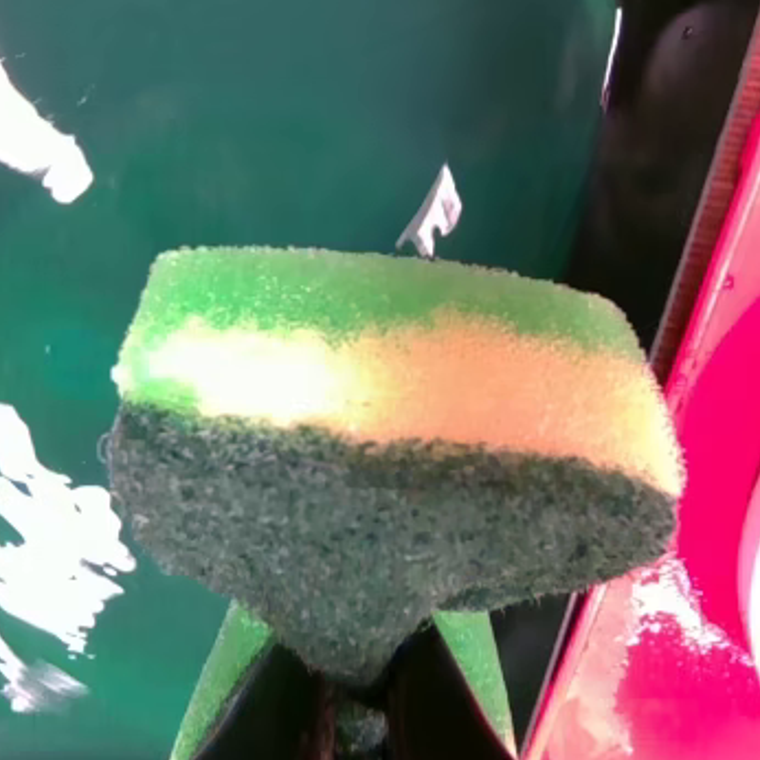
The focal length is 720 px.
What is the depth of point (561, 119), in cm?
16.0
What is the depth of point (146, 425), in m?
0.063
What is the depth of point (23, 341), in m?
0.166
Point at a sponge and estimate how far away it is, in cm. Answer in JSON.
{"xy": [396, 460], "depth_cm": 5.9}
